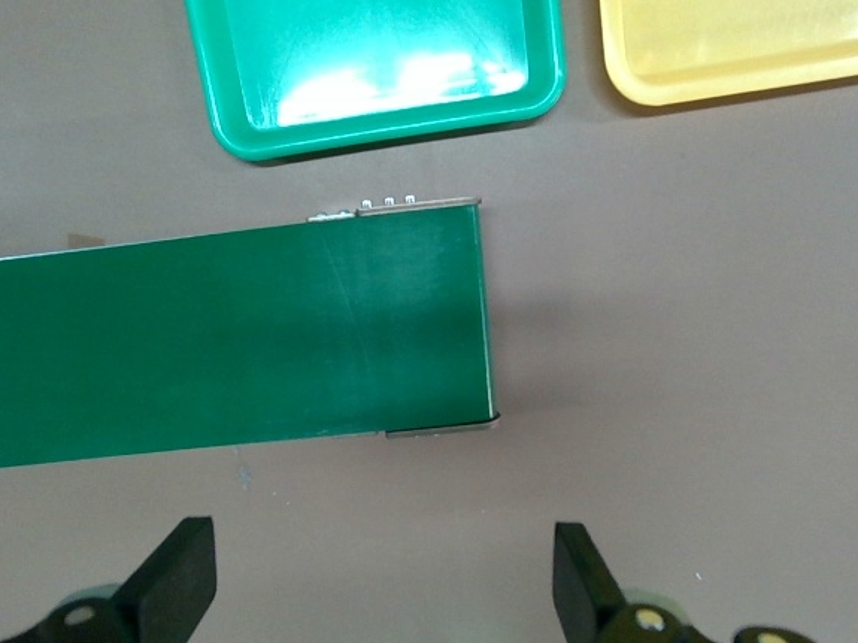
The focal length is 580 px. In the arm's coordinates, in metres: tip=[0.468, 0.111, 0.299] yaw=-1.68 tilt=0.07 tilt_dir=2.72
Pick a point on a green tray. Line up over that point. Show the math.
Green tray: pixel (323, 55)
Where the gripper would land: (415, 350)
Error right in the picture ≈ -0.066 m
Error up in the picture ≈ 0.207 m
Picture right, in the arm's axes = (cos(yaw), sin(yaw)) = (cos(-1.68), sin(-1.68)) = (-0.109, -0.994)
Picture up, in the arm's axes = (-sin(yaw), cos(yaw)) = (0.994, -0.109)
Move = error right × picture right + error up × picture up = -0.066 × (-0.109, -0.994) + 0.207 × (0.994, -0.109) = (0.213, 0.043) m
Goal = tip + move = (0.468, 0.111) + (0.213, 0.043) = (0.681, 0.154) m
Distance to move = √(0.213² + 0.043²) = 0.217 m
Lined up before moving (within 0.02 m)? 0.217 ≥ 0.02, so no
